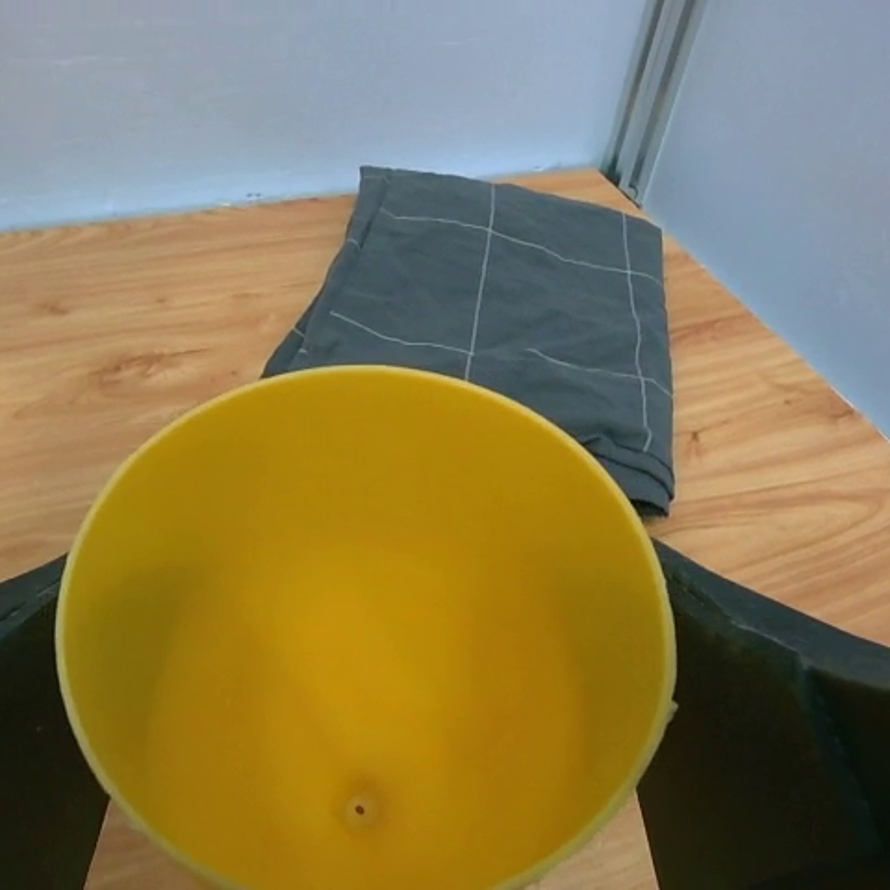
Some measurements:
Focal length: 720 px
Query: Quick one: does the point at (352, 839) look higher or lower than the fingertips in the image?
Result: lower
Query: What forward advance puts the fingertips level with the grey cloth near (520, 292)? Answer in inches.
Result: 9.1 in
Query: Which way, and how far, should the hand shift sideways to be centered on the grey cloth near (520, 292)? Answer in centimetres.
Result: right: 6.5 cm
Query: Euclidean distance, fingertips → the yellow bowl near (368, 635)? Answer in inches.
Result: 0.8 in
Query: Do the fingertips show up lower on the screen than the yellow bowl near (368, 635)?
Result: no
